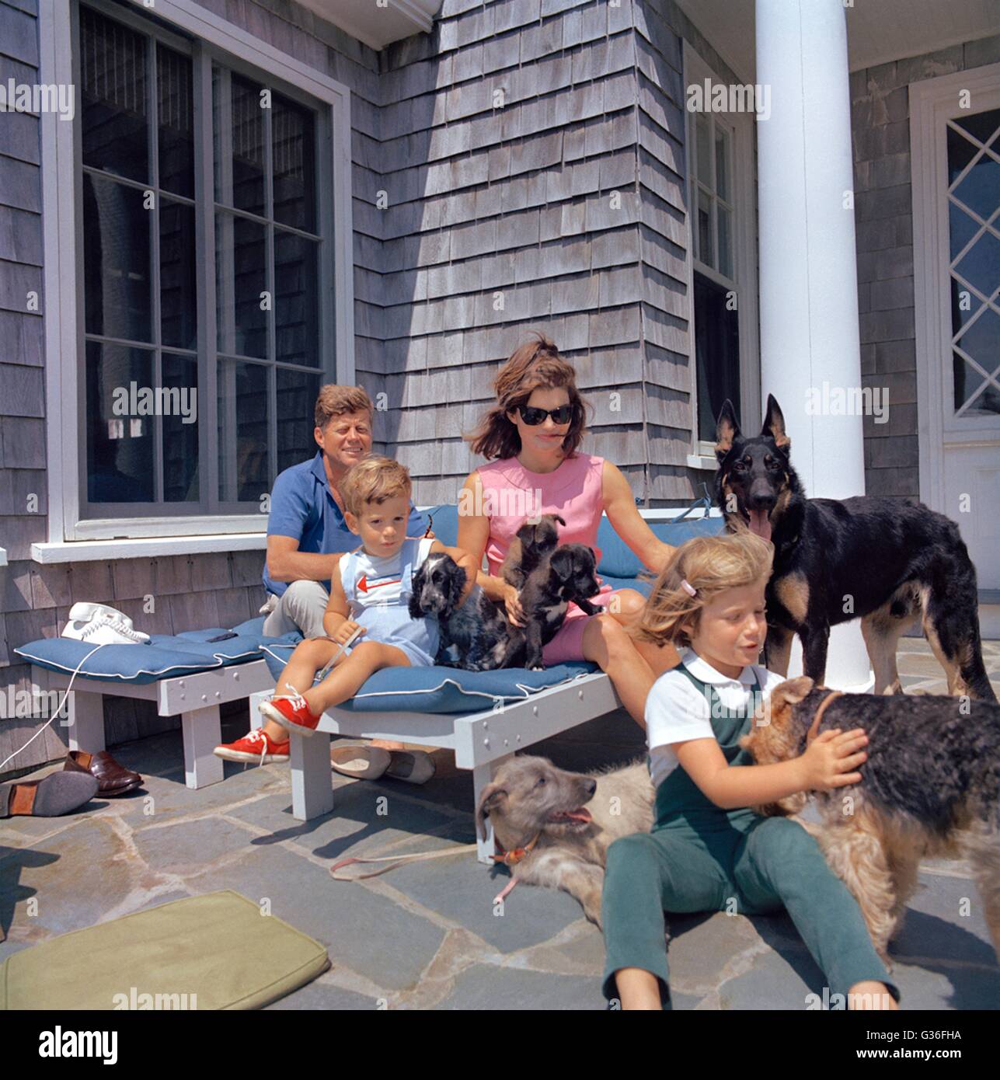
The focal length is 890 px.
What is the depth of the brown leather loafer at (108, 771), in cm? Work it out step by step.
Endpoints: (69, 751), (131, 794)
True span ≈ 31.2 cm
Span in pixels = sqrt((131 - 69)^2 + (794 - 751)^2) = 75 px
Distance = focal length * true span / span in pixels = 890 * 31.2 / 75 = 370.2 cm
